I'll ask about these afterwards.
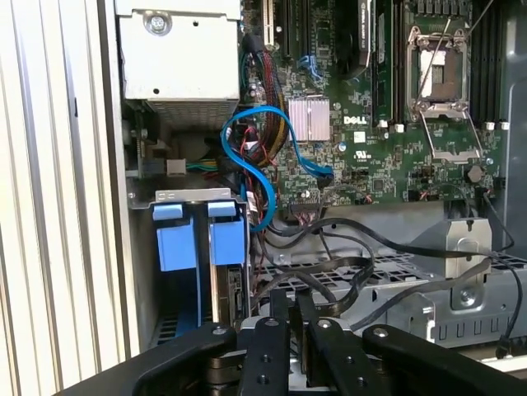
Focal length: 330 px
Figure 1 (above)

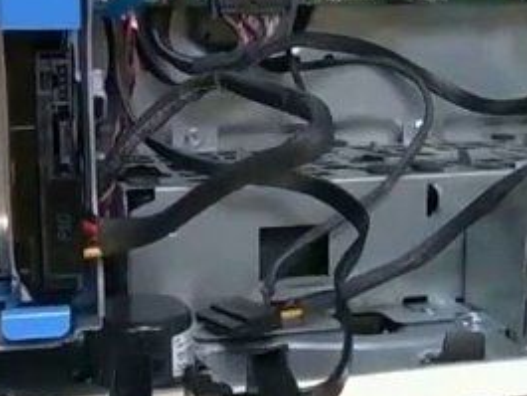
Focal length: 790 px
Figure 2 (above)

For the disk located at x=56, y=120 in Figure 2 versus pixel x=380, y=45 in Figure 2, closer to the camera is the disk located at x=56, y=120 in Figure 2.
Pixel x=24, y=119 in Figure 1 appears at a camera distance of 30.5 cm.
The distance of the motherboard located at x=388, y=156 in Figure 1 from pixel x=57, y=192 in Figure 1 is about 34.7 cm.
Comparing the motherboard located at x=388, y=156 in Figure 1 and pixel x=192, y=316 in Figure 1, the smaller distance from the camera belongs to pixel x=192, y=316 in Figure 1.
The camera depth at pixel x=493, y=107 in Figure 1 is 37.5 cm.
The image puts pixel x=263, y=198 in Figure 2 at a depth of 25.9 cm.
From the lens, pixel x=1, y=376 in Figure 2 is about 18.2 cm away.
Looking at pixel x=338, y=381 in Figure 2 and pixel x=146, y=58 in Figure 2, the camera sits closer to pixel x=338, y=381 in Figure 2.
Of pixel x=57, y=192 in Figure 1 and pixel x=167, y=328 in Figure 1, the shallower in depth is pixel x=167, y=328 in Figure 1.
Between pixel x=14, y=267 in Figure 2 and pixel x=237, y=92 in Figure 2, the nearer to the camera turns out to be pixel x=14, y=267 in Figure 2.
